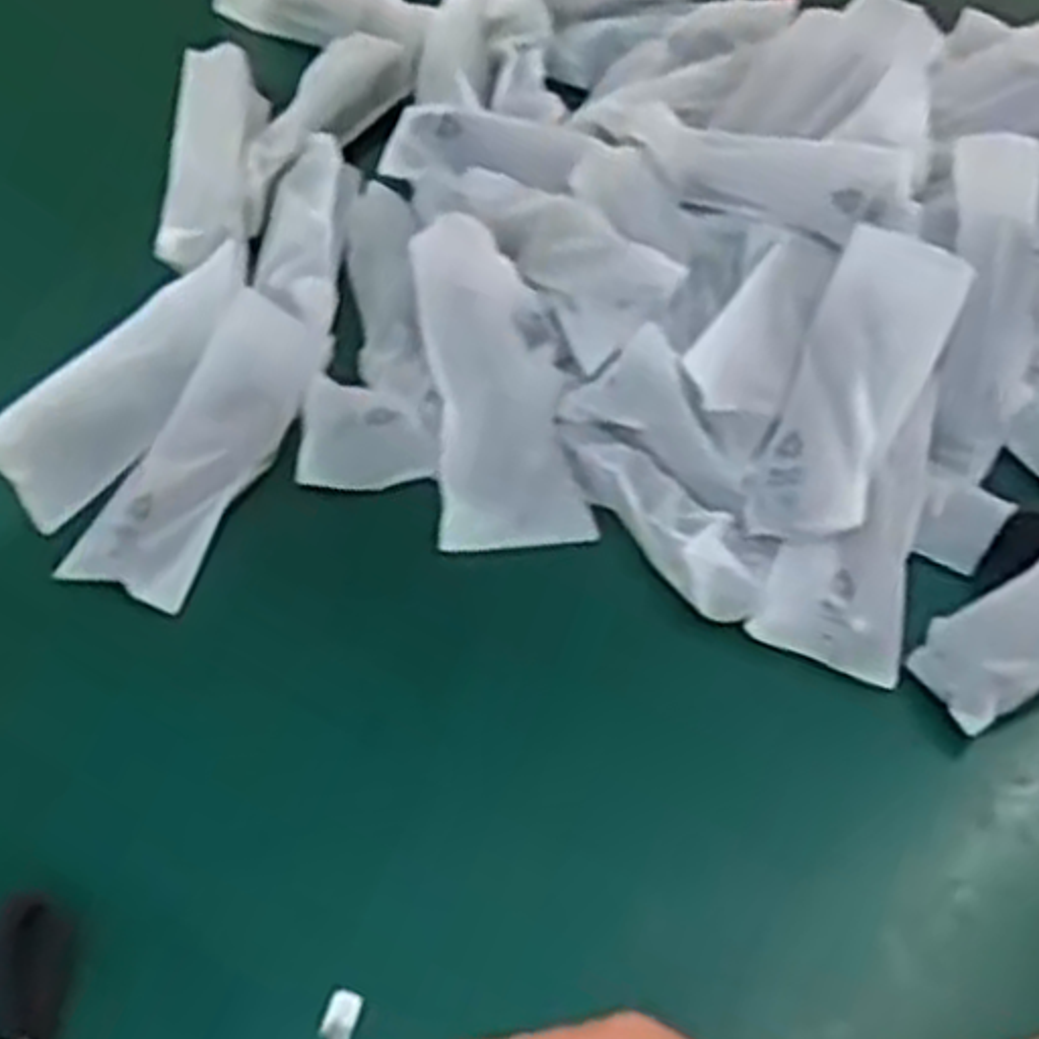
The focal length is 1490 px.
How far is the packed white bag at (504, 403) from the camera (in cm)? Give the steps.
Edges: (459, 212), (491, 551)
Physical span: about 15.2 cm
Span in pixels = sqrt((491 - 459)^2 + (551 - 212)^2) = 341 px
Depth = focal length * physical span / span in pixels = 1490 * 15.2 / 341 = 66.4 cm
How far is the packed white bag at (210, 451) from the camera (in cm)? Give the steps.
Edges: (299, 318), (120, 587)
Physical span: about 14.3 cm
Span in pixels = sqrt((299 - 120)^2 + (587 - 318)^2) = 323 px
Depth = focal length * physical span / span in pixels = 1490 * 14.3 / 323 = 66.0 cm
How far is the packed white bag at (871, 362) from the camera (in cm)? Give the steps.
Edges: (917, 238), (781, 538)
Physical span: about 13.9 cm
Span in pixels = sqrt((917 - 781)^2 + (538 - 238)^2) = 329 px
Depth = focal length * physical span / span in pixels = 1490 * 13.9 / 329 = 63.0 cm
